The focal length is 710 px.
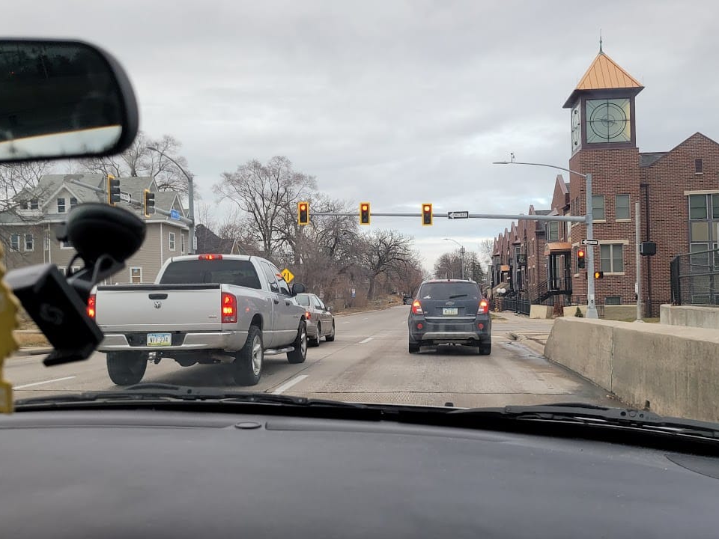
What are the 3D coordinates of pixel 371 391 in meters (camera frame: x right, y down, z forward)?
(0.16, 1.63, 9.48)

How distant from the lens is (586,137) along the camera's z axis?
42.3 m

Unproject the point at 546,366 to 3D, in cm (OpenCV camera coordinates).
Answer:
(350, 182, 1309)

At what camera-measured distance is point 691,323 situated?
17.2 metres

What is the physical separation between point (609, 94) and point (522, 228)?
120 feet

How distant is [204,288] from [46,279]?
3869 mm

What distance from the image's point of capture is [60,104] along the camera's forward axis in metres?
1.11

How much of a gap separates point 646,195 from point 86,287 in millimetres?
46843

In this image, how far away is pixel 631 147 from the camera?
139 feet

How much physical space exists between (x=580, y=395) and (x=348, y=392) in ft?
10.1

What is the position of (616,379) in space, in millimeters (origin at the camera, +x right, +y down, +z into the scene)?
(3524, 1514, 9528)

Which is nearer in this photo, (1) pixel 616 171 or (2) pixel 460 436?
(2) pixel 460 436

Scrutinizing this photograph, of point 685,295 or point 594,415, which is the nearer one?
point 594,415

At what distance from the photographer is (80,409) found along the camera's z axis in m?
3.83

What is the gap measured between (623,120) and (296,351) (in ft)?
115

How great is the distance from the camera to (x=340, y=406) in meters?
3.66

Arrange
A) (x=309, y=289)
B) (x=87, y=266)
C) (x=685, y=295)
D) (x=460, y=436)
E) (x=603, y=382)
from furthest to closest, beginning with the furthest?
1. (x=309, y=289)
2. (x=685, y=295)
3. (x=603, y=382)
4. (x=460, y=436)
5. (x=87, y=266)

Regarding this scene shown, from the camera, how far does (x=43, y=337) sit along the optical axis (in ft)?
2.67

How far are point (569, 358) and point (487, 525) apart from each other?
36.8ft

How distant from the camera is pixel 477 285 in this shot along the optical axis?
52.9ft

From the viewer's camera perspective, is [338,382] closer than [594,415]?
No

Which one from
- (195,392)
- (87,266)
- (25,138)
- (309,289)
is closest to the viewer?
(87,266)

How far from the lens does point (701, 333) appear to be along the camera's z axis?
24.5 feet
